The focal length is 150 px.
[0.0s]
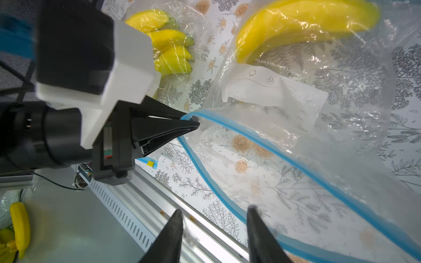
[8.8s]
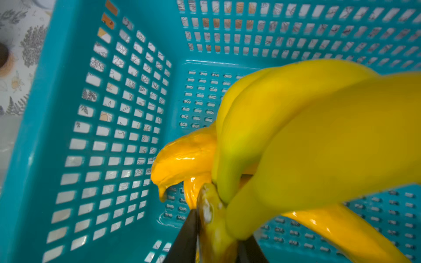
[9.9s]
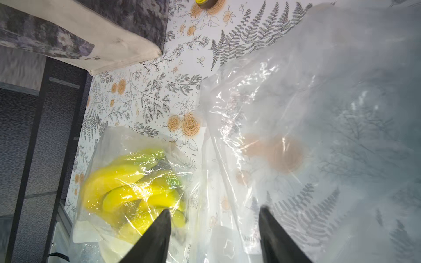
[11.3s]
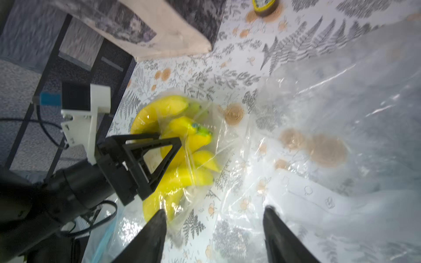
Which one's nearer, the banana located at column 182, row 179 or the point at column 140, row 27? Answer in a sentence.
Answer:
In the depth comparison of the banana located at column 182, row 179 and the point at column 140, row 27, the closer one is the banana located at column 182, row 179.
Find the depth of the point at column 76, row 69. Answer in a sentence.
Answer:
The point at column 76, row 69 sits 18.7 inches from the camera.
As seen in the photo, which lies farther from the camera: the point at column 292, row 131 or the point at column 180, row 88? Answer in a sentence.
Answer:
Depth comparison of the point at column 292, row 131 and the point at column 180, row 88: the farther is the point at column 180, row 88.
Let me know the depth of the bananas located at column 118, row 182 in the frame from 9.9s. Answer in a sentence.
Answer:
The bananas located at column 118, row 182 in the frame from 9.9s is at a depth of 8.0 inches.
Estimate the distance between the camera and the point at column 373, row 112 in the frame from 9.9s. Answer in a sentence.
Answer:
The point at column 373, row 112 in the frame from 9.9s is at a depth of 5.3 inches.
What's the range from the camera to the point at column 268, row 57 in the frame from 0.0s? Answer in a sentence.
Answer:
The point at column 268, row 57 in the frame from 0.0s sits 10.0 inches from the camera.
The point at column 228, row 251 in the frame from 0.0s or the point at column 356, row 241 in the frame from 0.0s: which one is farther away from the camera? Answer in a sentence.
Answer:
Between the point at column 356, row 241 in the frame from 0.0s and the point at column 228, row 251 in the frame from 0.0s, the one that lies farther from the camera is the point at column 228, row 251 in the frame from 0.0s.
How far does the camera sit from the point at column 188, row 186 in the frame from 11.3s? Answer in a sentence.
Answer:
From the lens, the point at column 188, row 186 in the frame from 11.3s is about 9.4 inches away.
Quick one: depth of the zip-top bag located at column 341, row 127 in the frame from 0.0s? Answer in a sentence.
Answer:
The camera is separated from the zip-top bag located at column 341, row 127 in the frame from 0.0s by 8.1 inches.
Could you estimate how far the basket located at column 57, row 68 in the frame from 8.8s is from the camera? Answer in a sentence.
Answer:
The depth of the basket located at column 57, row 68 in the frame from 8.8s is 3.4 inches.
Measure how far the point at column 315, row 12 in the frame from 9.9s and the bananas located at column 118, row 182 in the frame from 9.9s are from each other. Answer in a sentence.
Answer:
The Euclidean distance from the point at column 315, row 12 in the frame from 9.9s to the bananas located at column 118, row 182 in the frame from 9.9s measures 12.4 inches.
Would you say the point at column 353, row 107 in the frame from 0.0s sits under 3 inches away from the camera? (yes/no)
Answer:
no
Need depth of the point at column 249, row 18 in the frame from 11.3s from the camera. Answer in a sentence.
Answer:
The estimated depth of the point at column 249, row 18 in the frame from 11.3s from the camera is 12.2 inches.
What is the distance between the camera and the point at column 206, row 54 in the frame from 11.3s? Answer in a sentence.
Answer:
The point at column 206, row 54 in the frame from 11.3s has a depth from the camera of 14.0 inches.
